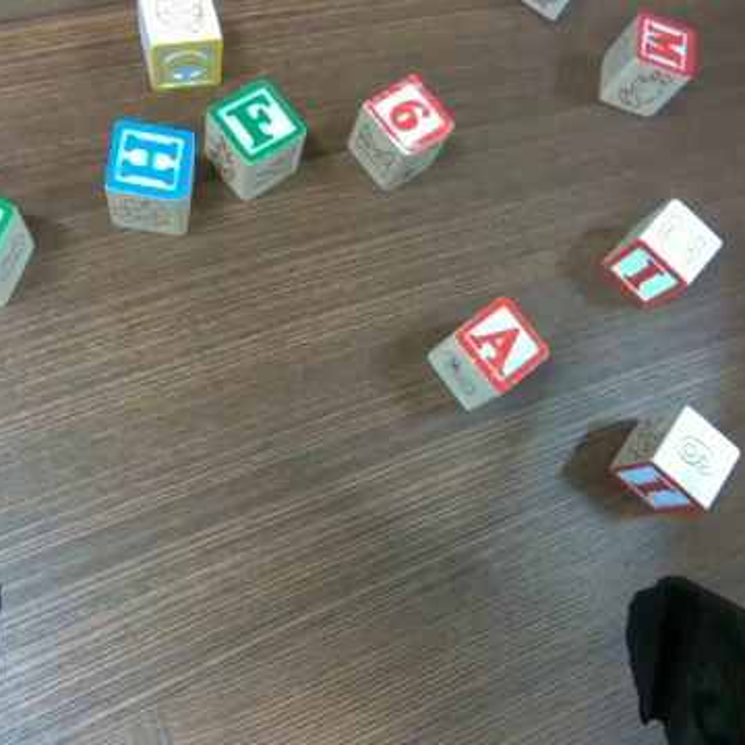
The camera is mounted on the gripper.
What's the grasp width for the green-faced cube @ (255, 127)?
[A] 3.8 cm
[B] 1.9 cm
[A] 3.8 cm
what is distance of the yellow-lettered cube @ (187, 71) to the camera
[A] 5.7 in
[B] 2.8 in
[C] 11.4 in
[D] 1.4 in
[C] 11.4 in
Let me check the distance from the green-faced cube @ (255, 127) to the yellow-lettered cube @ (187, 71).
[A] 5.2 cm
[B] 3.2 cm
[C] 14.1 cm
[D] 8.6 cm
[A] 5.2 cm
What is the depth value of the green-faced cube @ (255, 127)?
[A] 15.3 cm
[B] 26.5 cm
[B] 26.5 cm
